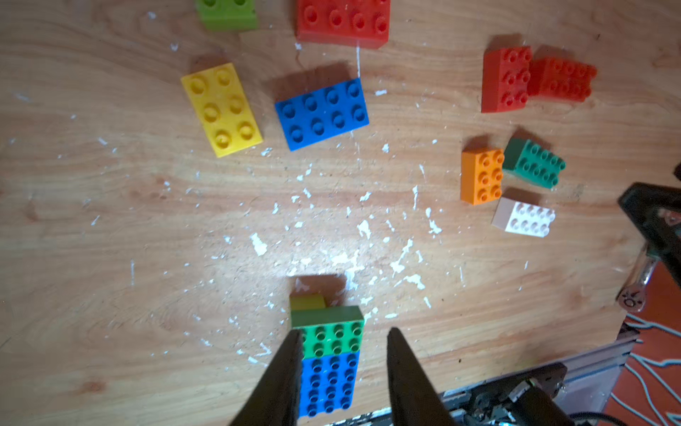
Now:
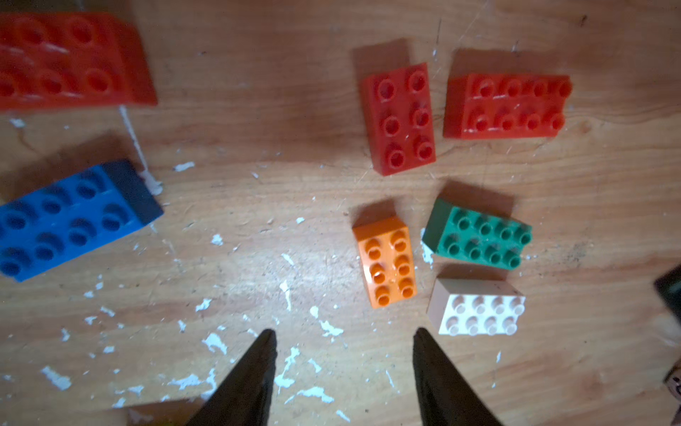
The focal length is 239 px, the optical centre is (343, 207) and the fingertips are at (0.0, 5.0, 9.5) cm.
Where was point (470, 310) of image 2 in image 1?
[526, 214]
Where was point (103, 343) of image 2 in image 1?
[297, 219]
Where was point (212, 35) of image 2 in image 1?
[417, 10]
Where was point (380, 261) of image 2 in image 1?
[486, 170]
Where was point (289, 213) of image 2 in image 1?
[430, 135]
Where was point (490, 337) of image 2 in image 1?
[524, 247]
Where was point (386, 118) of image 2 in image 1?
[508, 74]
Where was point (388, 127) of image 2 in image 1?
[509, 80]
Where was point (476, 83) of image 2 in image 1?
[552, 62]
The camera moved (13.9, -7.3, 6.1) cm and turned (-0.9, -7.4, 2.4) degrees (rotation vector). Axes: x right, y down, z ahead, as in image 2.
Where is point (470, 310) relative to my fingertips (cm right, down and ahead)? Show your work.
Match in image 1: (526, 214)
Lens distortion: small
Corrected for the turn = (526, 214) rotated by (0.9, 7.4, -2.4) degrees = (581, 202)
Disparity in x = 581 − 470 = 111 px
Pixels from centre = 581 − 343 = 238 px
Depth = (focal length × move right − pixels from centre × move ahead) ÷ disparity = (239 × 13.9 − 238 × 6.1) ÷ 111 = (3322.1 − 1451.8) ÷ 111 = 1870.3 ÷ 111 = 16.8 cm
Right of the camera ≈ 9.0 cm
Down from the camera ≈ 6.8 cm
From the fingertips = (right, down, depth) − fingertips = (9.0, 6.8, 16.8) − (0.0, 5.0, 9.5) = (9.0, 1.8, 7.3) cm
Between the fingers? no
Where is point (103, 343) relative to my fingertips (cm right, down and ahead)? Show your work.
Match in image 1: (297, 219)
Lens distortion: small
Corrected for the turn = (297, 219) rotated by (0.9, 7.4, -2.4) degrees = (329, 216)
Disparity in x = 329 − 103 = 226 px
Pixels from centre = 329 − 343 = -14 px
Depth = (focal length × move right − pixels from centre × move ahead) ÷ disparity = (239 × 13.9 − (-14) × 6.1) ÷ 226 = (3322.1 − (-85.4)) ÷ 226 = 3407.5 ÷ 226 = 15.1 cm
Right of the camera ≈ -15.2 cm
Down from the camera ≈ 8.1 cm
From the fingertips = (right, down, depth) − fingertips = (-15.2, 8.1, 15.1) − (0.0, 5.0, 9.5) = (-15.2, 3.1, 5.6) cm
Between the fingers? no
